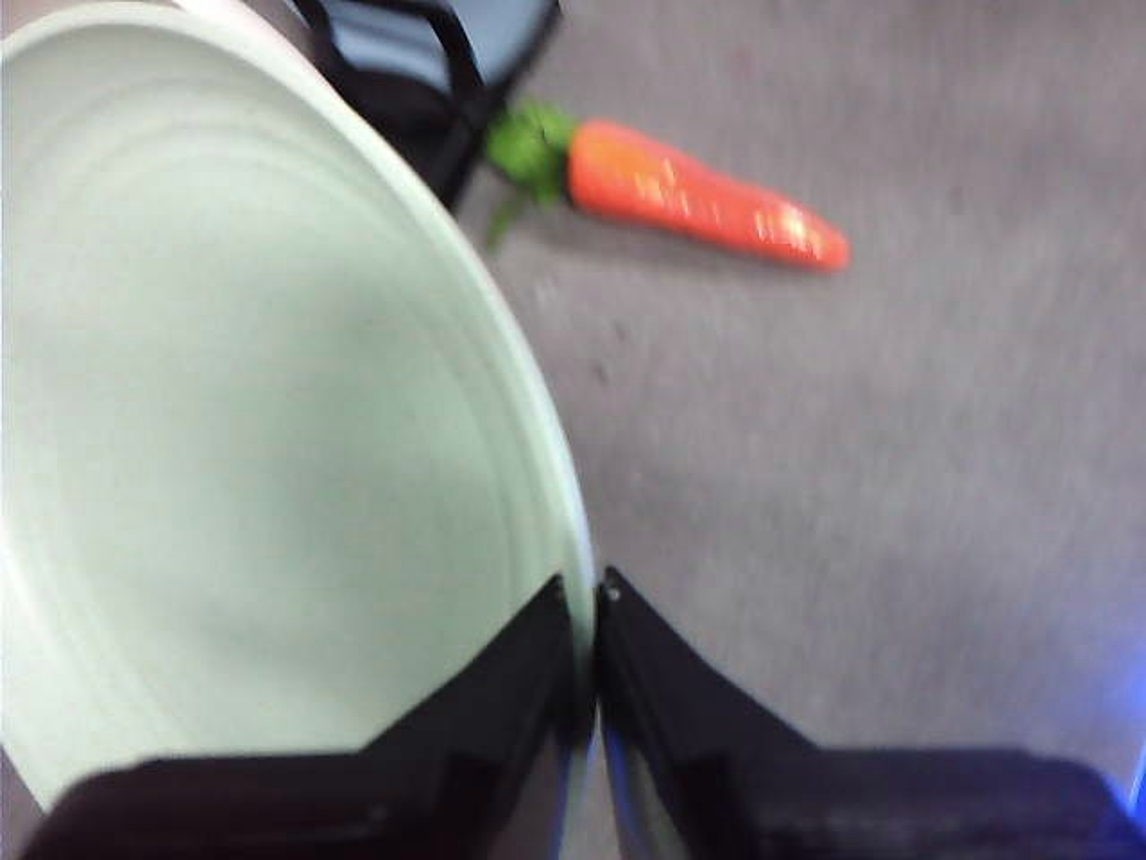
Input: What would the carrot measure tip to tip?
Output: About 19 centimeters, I think.
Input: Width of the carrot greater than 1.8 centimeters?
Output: Yes.
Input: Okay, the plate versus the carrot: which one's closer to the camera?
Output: The plate.
